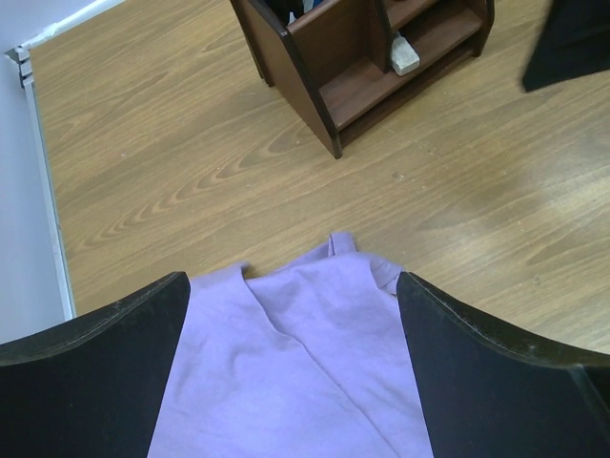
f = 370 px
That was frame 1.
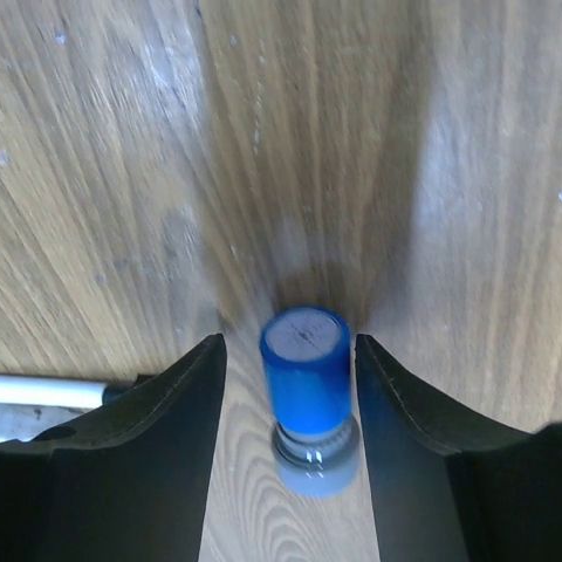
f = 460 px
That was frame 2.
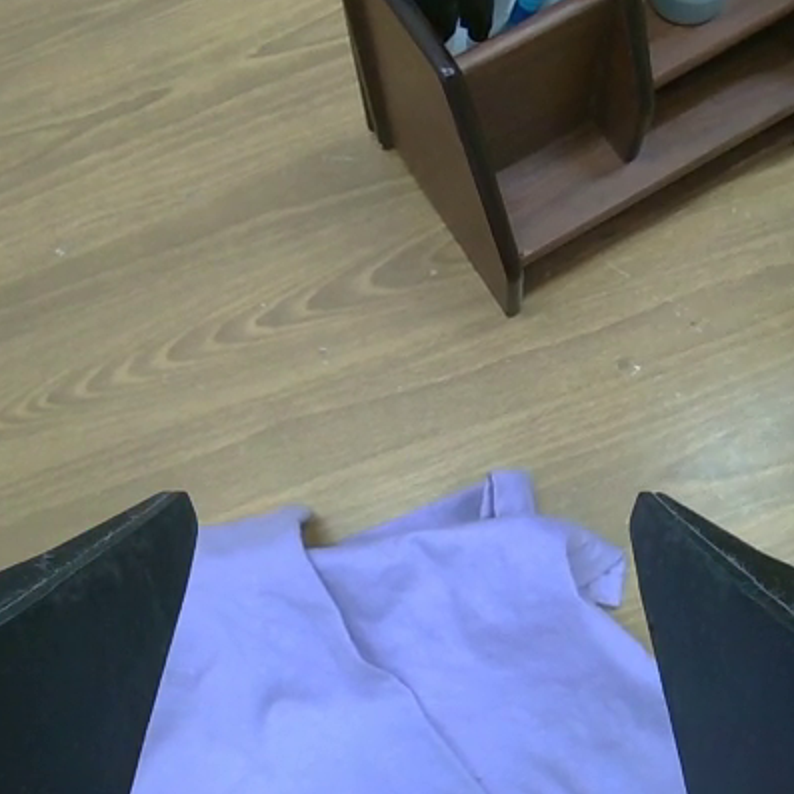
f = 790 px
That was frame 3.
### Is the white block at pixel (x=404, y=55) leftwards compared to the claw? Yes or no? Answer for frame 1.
no

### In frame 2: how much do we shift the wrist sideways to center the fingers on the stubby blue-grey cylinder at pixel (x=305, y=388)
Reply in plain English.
0.5 centimeters to the right, roughly.

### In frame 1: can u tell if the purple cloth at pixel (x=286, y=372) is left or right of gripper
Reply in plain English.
My answer: left.

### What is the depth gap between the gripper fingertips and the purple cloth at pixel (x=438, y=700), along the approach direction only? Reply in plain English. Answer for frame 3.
Close to 3.7 centimeters.

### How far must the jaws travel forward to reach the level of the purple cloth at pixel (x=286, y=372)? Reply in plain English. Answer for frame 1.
Approx. 3.2 centimeters.

